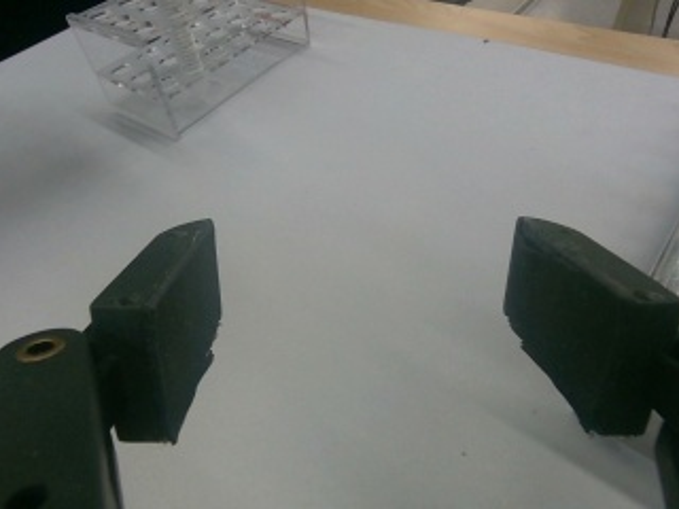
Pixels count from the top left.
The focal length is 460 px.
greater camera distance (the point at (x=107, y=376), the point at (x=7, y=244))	the point at (x=7, y=244)
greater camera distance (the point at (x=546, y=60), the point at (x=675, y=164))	the point at (x=546, y=60)
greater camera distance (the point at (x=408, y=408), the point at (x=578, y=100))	the point at (x=578, y=100)
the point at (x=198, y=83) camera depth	33 centimetres
